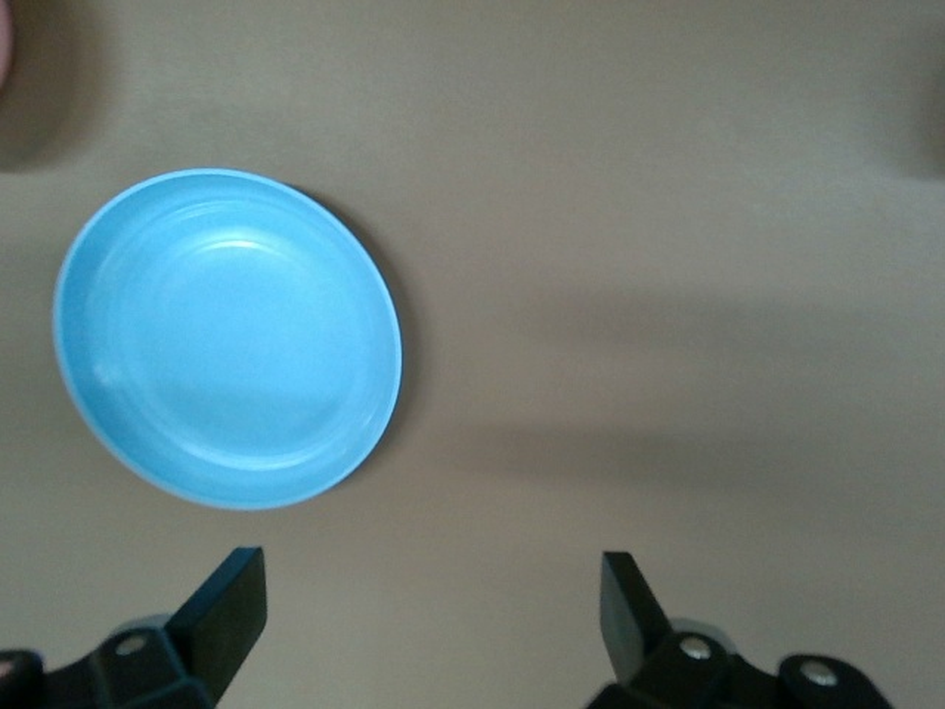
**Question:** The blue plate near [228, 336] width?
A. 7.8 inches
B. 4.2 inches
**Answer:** A

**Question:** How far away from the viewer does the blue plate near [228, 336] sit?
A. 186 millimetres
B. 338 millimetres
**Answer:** B

